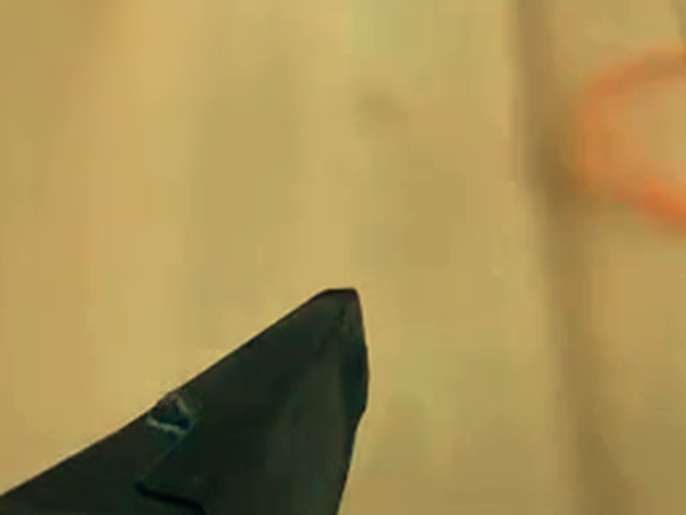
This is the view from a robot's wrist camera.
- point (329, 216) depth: 0.184 m
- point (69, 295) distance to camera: 0.181 m
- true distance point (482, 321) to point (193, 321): 0.058 m
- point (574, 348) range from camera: 0.174 m
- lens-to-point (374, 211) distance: 0.184 m
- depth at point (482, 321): 0.176 m
